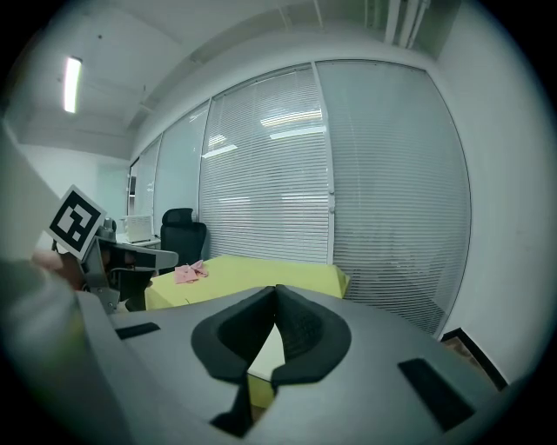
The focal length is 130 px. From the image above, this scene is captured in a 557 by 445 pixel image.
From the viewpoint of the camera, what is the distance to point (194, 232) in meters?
0.972

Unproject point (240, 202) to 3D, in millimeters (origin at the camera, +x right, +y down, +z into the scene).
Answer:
(-268, -124, 911)

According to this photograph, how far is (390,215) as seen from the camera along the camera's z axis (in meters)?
0.617

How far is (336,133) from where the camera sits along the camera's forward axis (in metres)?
0.701

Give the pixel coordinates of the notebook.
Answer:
(268,353)

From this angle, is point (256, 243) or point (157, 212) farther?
point (157, 212)

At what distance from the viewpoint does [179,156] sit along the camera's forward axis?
1.180m

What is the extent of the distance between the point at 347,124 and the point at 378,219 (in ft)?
2.033

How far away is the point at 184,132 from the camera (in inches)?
46.53

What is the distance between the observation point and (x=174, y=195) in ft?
3.901

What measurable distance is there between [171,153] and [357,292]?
229.8 centimetres

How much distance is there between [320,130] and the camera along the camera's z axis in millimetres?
723

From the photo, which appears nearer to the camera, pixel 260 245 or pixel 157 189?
pixel 260 245

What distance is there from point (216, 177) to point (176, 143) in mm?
971

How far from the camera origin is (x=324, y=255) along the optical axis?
73.5 centimetres

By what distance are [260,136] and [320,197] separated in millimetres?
616

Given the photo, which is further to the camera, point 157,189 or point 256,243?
point 157,189

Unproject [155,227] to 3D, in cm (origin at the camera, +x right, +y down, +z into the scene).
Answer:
(-161.6, 9.2, 135.6)
